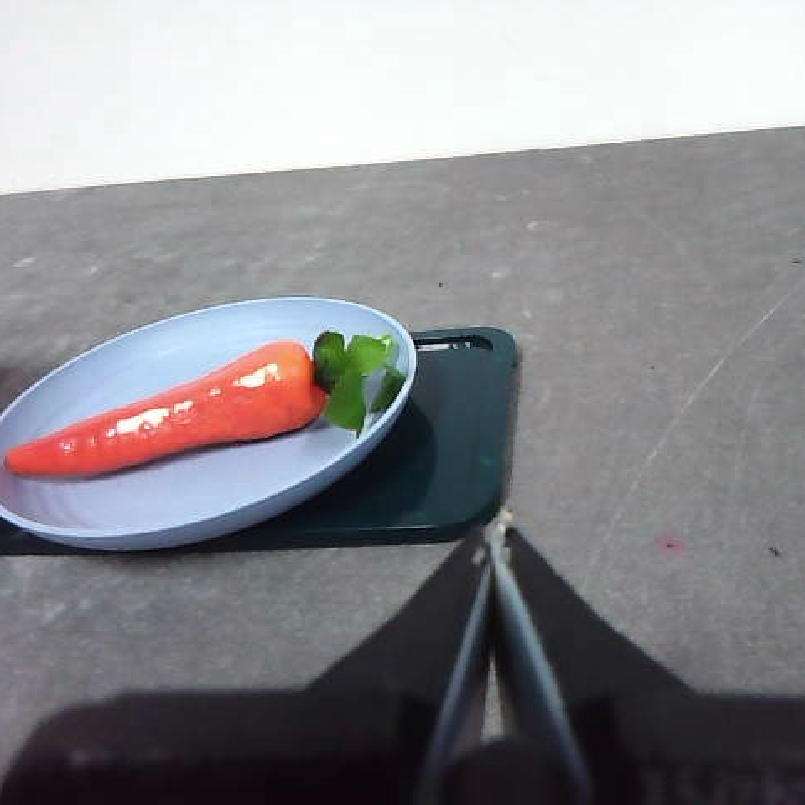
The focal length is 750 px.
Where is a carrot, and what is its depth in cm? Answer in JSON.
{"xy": [265, 394], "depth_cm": 33.5}
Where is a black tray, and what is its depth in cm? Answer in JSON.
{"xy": [433, 482], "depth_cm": 32.1}
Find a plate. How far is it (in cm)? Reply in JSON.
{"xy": [195, 495], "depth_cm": 32.8}
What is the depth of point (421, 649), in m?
0.087
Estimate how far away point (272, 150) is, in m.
0.745
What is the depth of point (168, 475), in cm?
34.1
